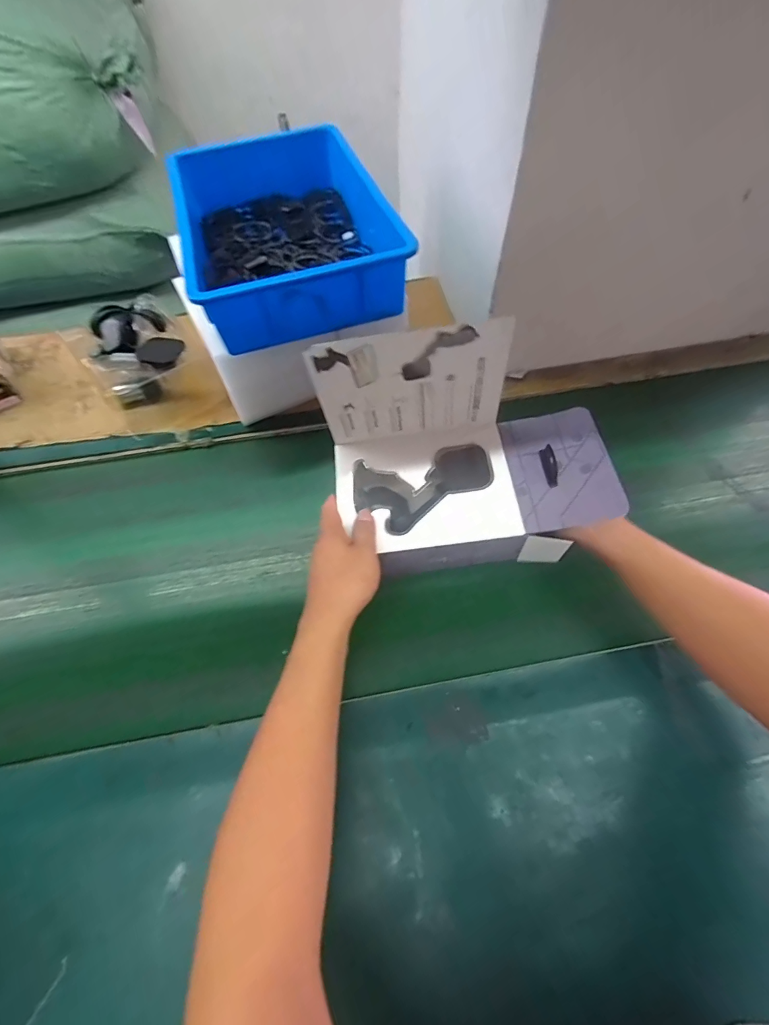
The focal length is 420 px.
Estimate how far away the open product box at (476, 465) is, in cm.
44.0
